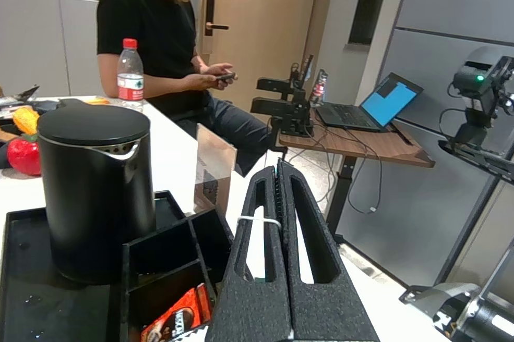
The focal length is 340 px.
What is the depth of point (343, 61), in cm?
307.7
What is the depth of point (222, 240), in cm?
37.4
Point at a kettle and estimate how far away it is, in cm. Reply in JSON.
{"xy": [93, 139], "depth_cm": 32.2}
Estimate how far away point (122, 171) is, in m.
0.350
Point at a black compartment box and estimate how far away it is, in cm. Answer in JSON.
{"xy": [195, 237], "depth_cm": 35.9}
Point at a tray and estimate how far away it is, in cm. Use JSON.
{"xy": [58, 314], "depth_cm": 36.1}
